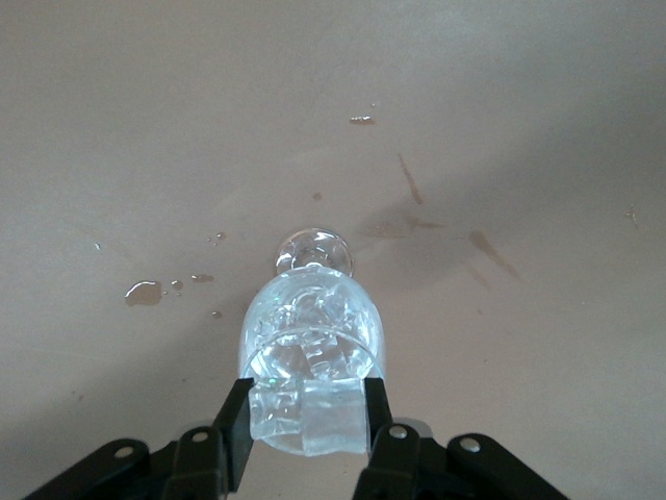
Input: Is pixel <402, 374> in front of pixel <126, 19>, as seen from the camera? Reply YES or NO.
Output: NO
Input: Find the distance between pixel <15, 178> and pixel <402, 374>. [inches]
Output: 15.3
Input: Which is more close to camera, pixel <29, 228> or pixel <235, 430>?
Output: pixel <235, 430>
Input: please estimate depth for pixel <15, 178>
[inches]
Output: 13.3
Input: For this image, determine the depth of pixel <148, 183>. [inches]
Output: 13.5
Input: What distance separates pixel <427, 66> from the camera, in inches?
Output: 12.8
